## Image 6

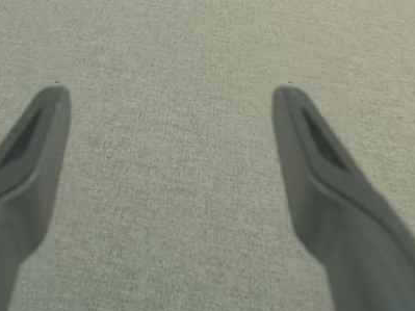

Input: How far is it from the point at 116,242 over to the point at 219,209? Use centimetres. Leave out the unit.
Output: 5.4
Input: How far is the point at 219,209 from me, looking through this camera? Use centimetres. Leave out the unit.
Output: 25.9
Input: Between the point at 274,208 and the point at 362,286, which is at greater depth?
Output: point at 274,208
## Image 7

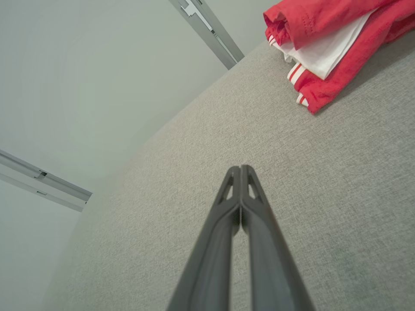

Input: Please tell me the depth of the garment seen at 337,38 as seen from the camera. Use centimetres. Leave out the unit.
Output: 17.8
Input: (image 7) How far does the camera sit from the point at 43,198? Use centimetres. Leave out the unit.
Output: 100.9
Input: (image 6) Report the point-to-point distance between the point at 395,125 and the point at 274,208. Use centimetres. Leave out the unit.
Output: 11.0
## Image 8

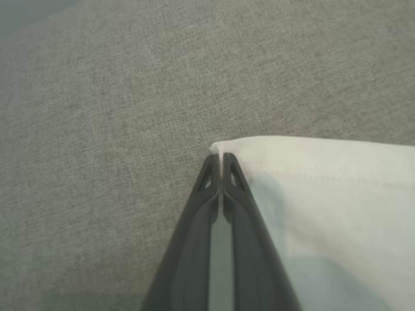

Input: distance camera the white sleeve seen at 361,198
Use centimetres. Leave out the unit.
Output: 8.2
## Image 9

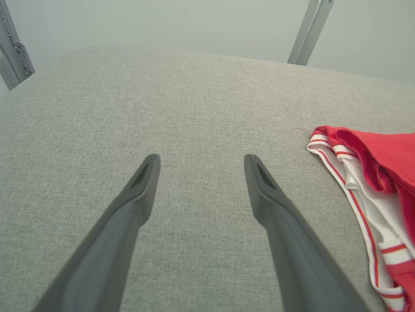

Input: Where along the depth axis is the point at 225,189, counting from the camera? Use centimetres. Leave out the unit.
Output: 19.9
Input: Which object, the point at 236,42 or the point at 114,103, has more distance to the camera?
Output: point at 236,42
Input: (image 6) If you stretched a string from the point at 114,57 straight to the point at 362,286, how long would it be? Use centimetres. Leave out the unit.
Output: 27.7
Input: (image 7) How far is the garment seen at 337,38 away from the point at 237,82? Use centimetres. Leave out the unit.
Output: 20.0
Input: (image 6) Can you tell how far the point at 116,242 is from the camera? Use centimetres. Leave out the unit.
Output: 23.9
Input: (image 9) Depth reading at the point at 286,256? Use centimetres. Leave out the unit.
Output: 6.5
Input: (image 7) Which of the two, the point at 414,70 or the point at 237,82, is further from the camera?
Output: point at 237,82
